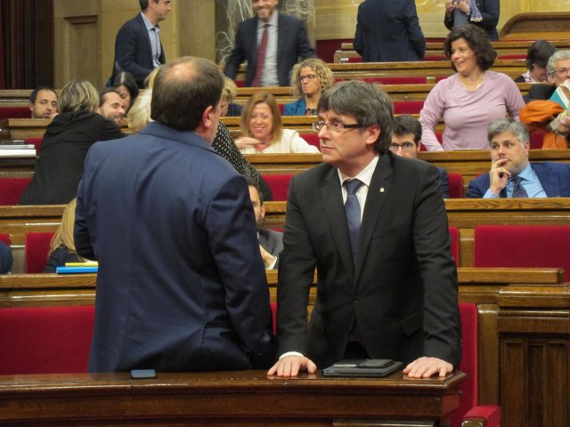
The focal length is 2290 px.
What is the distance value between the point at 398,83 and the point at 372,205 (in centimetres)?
1098

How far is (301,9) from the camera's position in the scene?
2216 cm

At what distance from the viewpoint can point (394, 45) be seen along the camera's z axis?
17.5m

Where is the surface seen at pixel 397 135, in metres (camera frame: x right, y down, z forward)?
(0.49, -0.34, 10.02)

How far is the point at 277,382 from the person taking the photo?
4500 millimetres

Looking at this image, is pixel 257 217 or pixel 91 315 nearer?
pixel 91 315

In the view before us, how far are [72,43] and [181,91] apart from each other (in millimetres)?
16447

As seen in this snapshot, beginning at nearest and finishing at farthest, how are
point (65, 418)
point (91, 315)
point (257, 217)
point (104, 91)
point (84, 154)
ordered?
point (65, 418) < point (91, 315) < point (257, 217) < point (84, 154) < point (104, 91)

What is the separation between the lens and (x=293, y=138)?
37.6 ft

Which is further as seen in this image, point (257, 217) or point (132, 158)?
point (257, 217)

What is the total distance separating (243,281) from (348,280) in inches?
19.9

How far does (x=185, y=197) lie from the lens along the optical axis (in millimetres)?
4871

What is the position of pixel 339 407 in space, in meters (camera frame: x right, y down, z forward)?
(0.11, 0.38, 4.44)

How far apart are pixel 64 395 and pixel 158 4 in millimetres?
11044

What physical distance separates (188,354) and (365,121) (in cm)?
78

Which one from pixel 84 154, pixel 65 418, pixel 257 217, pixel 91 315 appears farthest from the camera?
pixel 84 154

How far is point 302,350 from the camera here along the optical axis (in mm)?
5098

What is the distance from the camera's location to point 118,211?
16.4ft

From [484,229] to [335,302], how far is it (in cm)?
258

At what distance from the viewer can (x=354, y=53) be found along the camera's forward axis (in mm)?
20125

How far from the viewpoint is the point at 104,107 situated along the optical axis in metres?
12.5

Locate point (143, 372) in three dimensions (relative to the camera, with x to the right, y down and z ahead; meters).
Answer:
(-0.29, 0.32, 4.65)

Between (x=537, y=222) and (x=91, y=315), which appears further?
(x=537, y=222)
